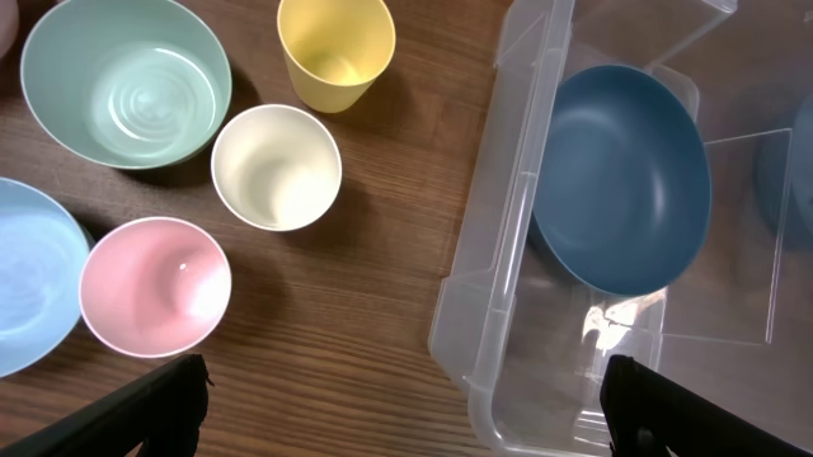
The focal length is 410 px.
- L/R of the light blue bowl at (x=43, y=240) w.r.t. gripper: left
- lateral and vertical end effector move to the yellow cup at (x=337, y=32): 5.6 cm to the left, 7.0 cm up
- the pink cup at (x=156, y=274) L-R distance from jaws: 18.1 cm to the left
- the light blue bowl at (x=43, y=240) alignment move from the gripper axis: 25.3 cm to the left, 5.9 cm down
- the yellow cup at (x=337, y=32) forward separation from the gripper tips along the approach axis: 28.6 cm
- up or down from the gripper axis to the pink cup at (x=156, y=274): down
